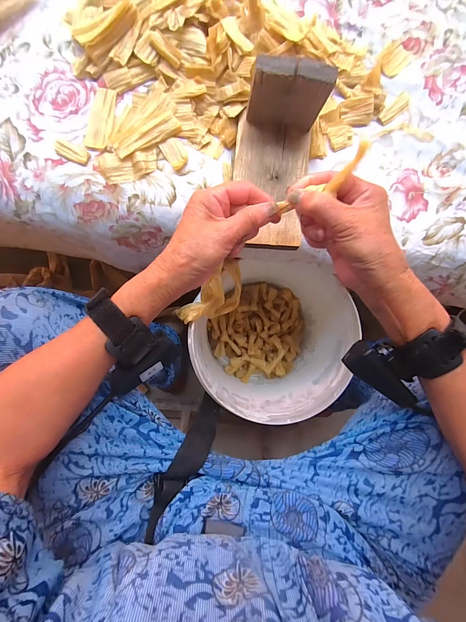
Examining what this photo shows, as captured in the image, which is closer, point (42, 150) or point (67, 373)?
point (67, 373)

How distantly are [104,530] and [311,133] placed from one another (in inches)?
18.65

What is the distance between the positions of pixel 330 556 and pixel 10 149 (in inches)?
20.90

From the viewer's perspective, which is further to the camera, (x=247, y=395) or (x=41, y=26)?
(x=247, y=395)

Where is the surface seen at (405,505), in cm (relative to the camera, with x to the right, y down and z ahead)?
(17.0, 19.1, 28.8)

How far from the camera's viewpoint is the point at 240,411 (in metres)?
0.45

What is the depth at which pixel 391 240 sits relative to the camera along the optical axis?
23.4 centimetres

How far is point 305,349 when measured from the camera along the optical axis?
2.129 ft

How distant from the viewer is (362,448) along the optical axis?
0.31 m

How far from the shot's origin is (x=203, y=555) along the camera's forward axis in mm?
215

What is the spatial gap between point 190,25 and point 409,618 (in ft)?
1.80

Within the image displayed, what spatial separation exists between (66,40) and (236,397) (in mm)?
528

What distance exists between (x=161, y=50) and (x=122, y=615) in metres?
0.49

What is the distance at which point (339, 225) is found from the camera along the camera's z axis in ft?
0.76

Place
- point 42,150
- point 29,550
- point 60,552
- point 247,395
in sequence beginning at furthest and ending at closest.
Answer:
point 247,395 > point 42,150 > point 60,552 > point 29,550

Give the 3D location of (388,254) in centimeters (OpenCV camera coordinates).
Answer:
(12.3, -4.4, 23.2)

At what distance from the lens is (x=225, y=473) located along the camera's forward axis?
1.005ft

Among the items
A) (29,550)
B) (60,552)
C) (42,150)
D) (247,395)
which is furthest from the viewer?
(247,395)

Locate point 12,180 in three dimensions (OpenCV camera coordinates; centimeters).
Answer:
(-25.3, -15.0, 33.7)

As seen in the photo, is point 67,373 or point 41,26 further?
point 41,26

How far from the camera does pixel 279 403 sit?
51.0 cm

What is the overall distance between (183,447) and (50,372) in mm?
160

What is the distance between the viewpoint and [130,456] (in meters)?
0.29
